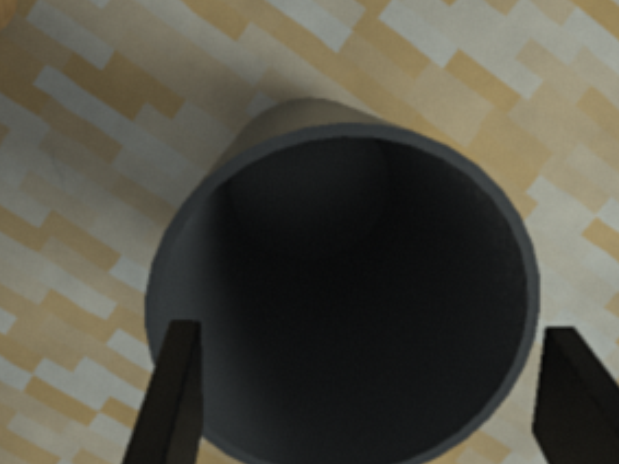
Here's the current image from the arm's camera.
Compare the spot at column 528, row 329 with the spot at column 60, row 174: which one is closer to the camera? -> Should be the spot at column 528, row 329.
What's the distance from my viewpoint to the cup at pixel column 346, row 294? -> Somewhere near 24.9cm.
the depth at the spot at column 414, row 49? -> The spot at column 414, row 49 sits about 25.1cm away.
What distance is the spot at column 254, row 95 from the camera at? -> Close to 25.2cm.
Can you measure the spot at column 60, row 174 to the cup at pixel column 346, row 294? -> That's roughly 11.2cm.
How far away does the spot at column 228, row 64 sit from the point where this was shot? -> The spot at column 228, row 64 sits about 24.8cm away.
